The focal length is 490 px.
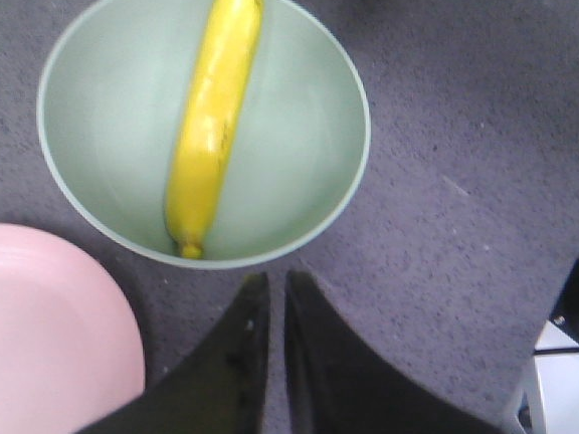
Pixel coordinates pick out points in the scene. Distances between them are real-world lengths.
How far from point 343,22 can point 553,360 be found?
1.279ft

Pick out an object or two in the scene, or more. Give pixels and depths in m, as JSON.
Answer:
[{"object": "banana", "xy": [214, 112], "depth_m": 0.326}, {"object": "plate", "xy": [25, 344], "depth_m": 0.307}, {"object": "bowl", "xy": [107, 102], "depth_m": 0.332}]

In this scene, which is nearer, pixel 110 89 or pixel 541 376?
pixel 110 89

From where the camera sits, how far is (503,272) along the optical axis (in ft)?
1.339

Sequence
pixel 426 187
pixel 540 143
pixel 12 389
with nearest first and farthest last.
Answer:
pixel 12 389 < pixel 426 187 < pixel 540 143

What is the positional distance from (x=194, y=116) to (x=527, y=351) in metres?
0.304

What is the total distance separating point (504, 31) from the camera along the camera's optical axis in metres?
0.496

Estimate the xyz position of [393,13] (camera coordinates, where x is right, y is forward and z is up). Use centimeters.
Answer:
(10.0, 47.3, 19.6)

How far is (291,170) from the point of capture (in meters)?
0.365

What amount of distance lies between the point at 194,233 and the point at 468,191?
24.3 centimetres

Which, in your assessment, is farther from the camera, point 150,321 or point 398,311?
point 398,311

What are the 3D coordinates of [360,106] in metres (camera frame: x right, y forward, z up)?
(0.046, 0.319, 0.071)

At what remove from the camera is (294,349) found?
0.317 feet

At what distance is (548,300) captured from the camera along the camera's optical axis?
1.342ft

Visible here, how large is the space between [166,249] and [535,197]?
0.320 m

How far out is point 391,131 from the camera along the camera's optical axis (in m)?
0.429

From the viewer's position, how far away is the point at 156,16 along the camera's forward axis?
32.7 cm

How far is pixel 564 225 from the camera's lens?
43.6cm
